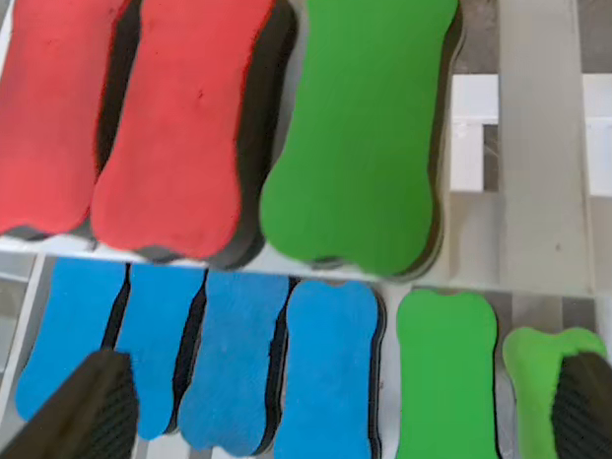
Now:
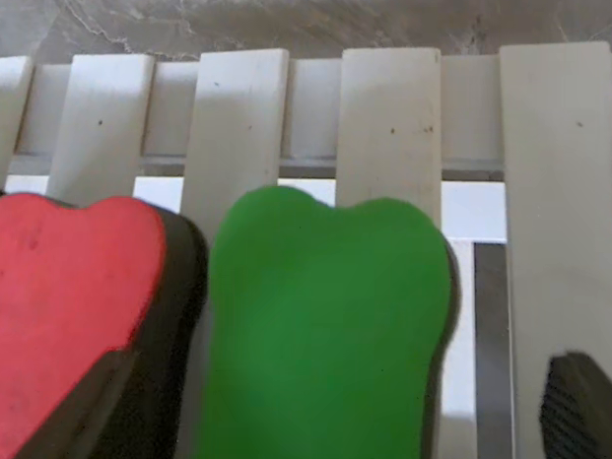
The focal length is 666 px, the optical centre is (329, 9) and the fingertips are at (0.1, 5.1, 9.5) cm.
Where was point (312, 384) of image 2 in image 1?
[371, 57]
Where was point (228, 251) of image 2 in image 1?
out of view
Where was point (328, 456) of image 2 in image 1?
[383, 94]
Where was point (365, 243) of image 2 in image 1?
out of view
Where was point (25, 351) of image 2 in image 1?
[188, 46]
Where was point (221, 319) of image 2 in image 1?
[309, 41]
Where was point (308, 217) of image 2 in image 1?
out of view
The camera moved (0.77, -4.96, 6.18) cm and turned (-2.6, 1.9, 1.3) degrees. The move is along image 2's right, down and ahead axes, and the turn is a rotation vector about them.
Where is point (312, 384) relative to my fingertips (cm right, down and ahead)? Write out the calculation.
Same point in image 1: (371, 57)
Lens distortion: small
With the camera's turn undone = (371, 57) rotated by (2.6, -1.9, -1.3) degrees = (350, 26)
Disparity in y = 26 − 384 = -358 px
Pixels from centre = 26 − 9 = 17 px
Depth = (focal length × move down − pixels from centre × move ahead) ÷ disparity = (666 × (-4.96) − 17 × 6.18) ÷ (-358) = (-3303.36 − 105.06) ÷ (-358) = -3408.42 ÷ (-358) = 9.5 cm
Right of the camera ≈ -0.2 cm
Down from the camera ≈ 5.0 cm
From the fingertips = (right, down, depth) − fingertips = (-0.2, 5.0, 9.5) − (0.1, 5.1, 9.5) = (-0.3, -0.1, 0.0) cm
Would closing now pinch that exact spot? yes
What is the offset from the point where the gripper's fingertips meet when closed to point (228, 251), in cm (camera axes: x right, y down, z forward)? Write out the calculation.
Same point in image 1: out of view, so can't triangulate
Estimated depth ≈ 10.8 cm
Right of the camera ≈ -1.7 cm
Down from the camera ≈ 3.7 cm
From the fingertips = (right, down, depth) − fingertips = (-1.7, 3.7, 10.8) − (0.1, 5.1, 9.5) = (-1.8, -1.4, 1.3) cm
Would closing now pinch that exact spot? no
